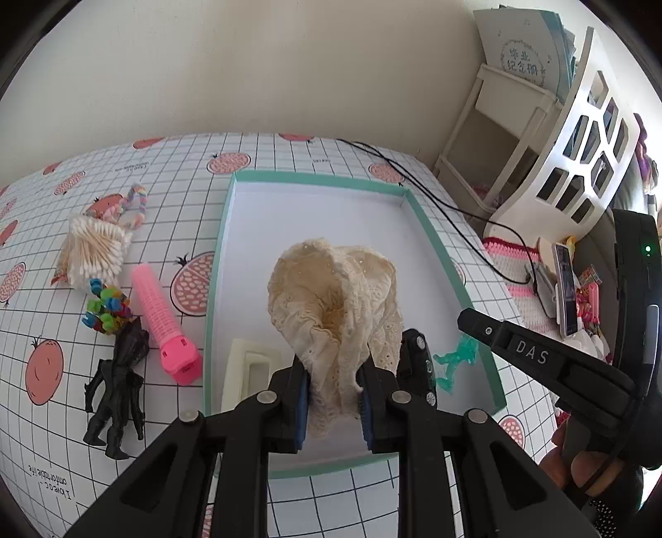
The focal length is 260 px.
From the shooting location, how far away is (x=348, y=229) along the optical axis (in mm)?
285

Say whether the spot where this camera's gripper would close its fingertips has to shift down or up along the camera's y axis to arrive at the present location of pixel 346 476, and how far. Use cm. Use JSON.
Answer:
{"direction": "down", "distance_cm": 10.1}

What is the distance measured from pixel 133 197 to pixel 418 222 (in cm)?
36.7

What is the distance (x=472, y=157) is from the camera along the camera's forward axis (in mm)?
531

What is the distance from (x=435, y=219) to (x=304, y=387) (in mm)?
345

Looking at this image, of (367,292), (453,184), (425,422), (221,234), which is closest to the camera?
(425,422)

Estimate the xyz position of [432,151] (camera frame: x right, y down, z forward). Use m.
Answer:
(0.258, -0.334, 0.537)

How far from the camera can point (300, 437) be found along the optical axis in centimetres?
6.8

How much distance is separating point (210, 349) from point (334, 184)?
0.243m

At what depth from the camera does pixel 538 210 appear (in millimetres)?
323

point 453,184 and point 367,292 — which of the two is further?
point 453,184

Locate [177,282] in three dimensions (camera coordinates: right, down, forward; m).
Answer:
(-0.138, -0.002, 0.201)

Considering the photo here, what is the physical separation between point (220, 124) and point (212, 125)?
1.7cm

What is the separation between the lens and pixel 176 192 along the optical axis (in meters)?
0.268

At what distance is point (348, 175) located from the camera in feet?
1.204

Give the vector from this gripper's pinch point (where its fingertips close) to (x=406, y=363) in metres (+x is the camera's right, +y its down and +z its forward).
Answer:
(0.058, 0.024, 0.047)

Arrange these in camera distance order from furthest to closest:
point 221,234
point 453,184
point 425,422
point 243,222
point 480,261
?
point 453,184, point 480,261, point 243,222, point 221,234, point 425,422

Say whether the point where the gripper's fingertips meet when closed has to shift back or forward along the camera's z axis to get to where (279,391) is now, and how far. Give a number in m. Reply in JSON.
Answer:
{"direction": "back", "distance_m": 0.048}

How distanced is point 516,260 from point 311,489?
45.9 centimetres

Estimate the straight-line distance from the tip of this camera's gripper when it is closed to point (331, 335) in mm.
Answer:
34

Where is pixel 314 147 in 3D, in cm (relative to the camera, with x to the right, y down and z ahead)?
(-2.7, -24.3, 40.5)

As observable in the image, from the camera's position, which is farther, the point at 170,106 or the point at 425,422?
the point at 170,106

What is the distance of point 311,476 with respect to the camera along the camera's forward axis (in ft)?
0.454

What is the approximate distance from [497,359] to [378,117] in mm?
509

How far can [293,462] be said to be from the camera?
14.1 cm

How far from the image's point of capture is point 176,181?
0.282 m
